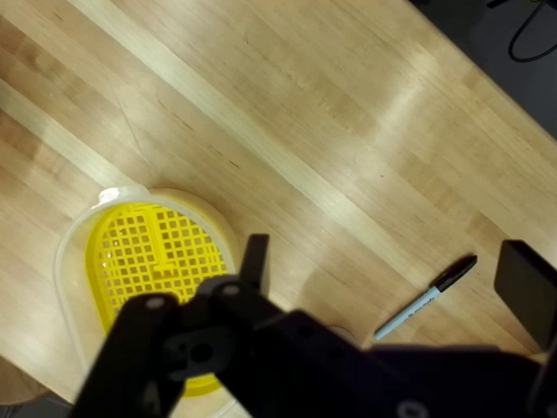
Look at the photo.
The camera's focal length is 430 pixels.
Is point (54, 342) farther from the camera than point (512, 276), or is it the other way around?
point (54, 342)

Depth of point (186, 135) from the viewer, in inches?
17 in

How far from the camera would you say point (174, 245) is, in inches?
18 in

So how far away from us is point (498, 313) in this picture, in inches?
18 in

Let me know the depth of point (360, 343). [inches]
19 in

